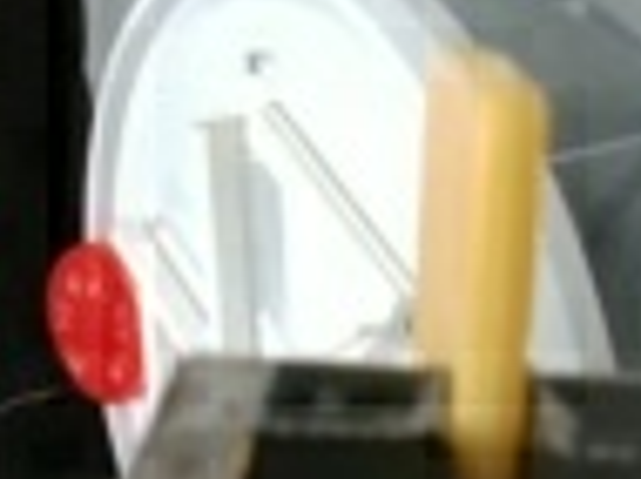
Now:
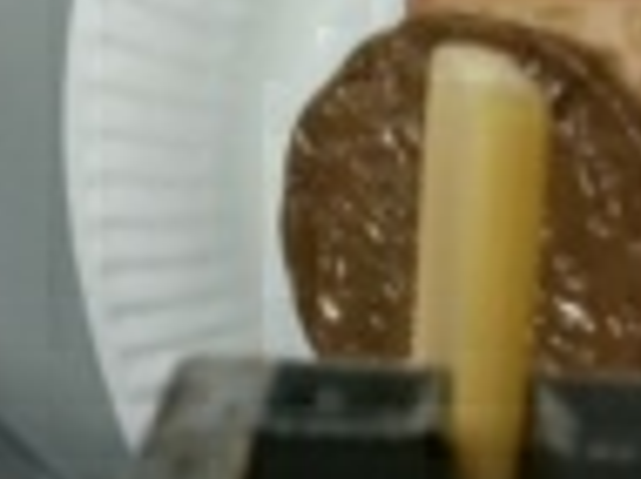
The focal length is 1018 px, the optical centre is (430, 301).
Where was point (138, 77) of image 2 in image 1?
out of view
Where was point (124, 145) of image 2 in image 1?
out of view
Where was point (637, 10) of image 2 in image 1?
out of view
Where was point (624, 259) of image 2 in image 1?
out of view
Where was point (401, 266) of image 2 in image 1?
out of view
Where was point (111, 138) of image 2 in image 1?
out of view
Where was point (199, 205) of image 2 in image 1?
out of view
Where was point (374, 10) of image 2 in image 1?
out of view
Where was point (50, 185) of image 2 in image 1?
out of view
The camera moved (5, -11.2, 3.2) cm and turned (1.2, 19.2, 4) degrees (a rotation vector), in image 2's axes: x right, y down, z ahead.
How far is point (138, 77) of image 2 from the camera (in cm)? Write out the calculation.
In image 1: out of view, so can't triangulate
Depth by eye ≈ 19.7 cm
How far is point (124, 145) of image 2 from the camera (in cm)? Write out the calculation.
In image 1: out of view, so can't triangulate
Depth by eye ≈ 20.2 cm
